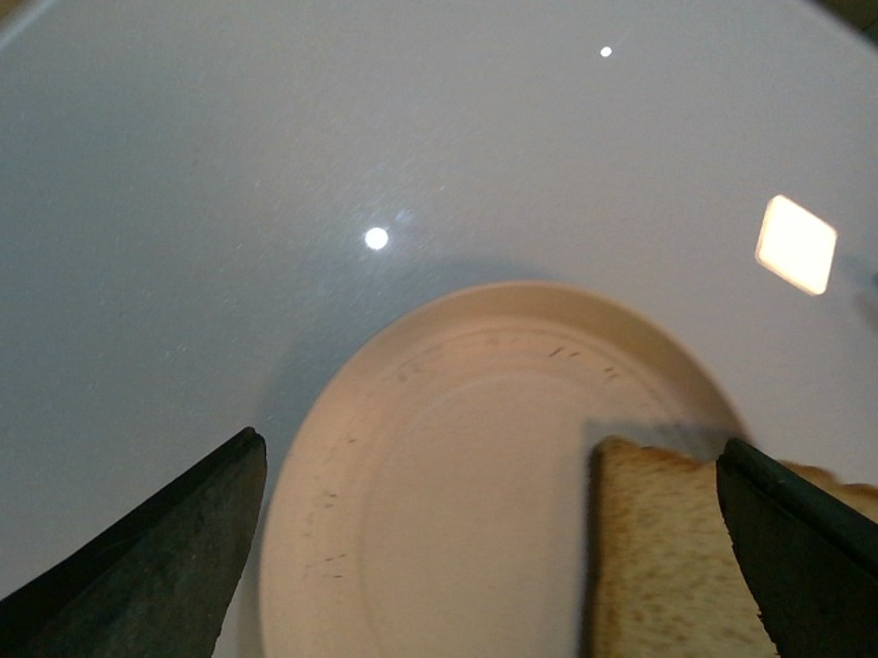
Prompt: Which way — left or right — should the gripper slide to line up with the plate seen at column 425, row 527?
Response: Left.

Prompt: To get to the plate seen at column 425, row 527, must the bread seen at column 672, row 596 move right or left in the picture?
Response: Left.

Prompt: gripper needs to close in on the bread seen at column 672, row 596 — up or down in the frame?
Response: Down.

